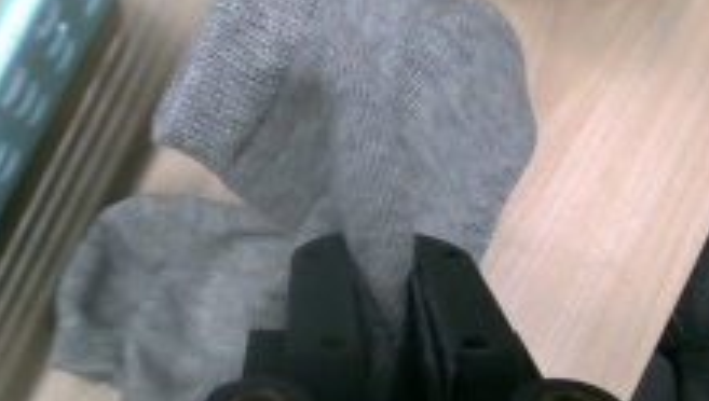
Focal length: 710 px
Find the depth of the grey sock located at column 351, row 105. 119 mm
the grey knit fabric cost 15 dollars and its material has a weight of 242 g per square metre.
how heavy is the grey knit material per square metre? it's 242 g per square metre.
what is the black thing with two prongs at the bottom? a gripper
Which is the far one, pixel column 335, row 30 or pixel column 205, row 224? Pixel column 205, row 224
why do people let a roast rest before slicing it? resting helps the meat hold on to more of its juices when it's cut.
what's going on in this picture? a black gripper is pinching a grey knit sock over a light wood-grain surface, with part of something teal in the top left corner.
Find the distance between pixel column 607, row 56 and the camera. 231 mm
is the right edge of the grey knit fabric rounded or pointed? rounded
